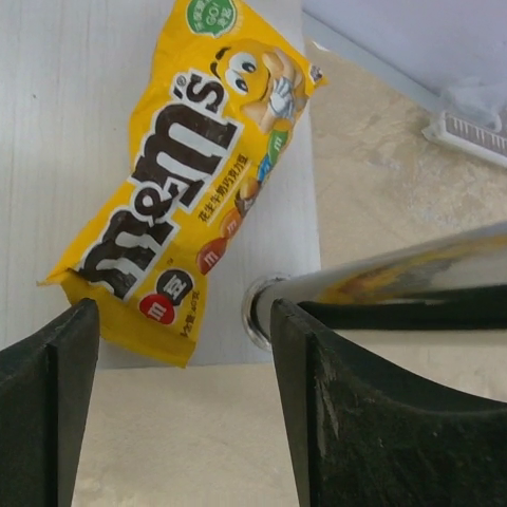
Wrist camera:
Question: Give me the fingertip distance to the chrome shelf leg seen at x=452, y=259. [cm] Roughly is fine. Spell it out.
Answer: Eight centimetres.

